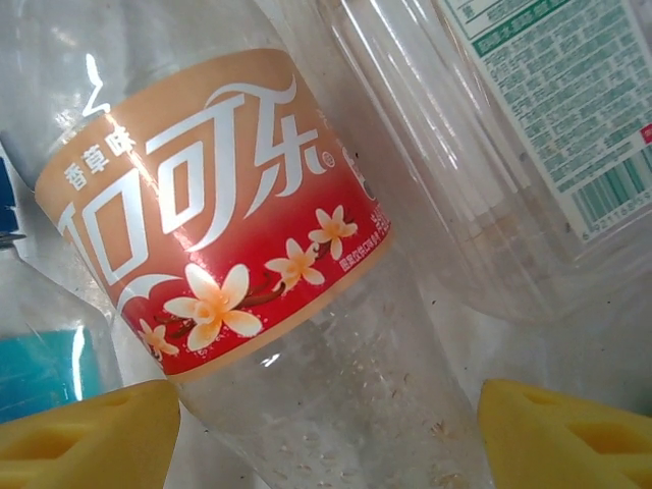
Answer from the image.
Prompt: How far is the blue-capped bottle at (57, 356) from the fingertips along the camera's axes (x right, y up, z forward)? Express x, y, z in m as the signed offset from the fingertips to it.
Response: (-0.085, 0.002, 0.031)

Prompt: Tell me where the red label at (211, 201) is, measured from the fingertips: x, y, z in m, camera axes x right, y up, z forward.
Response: (-0.018, 0.042, -0.033)

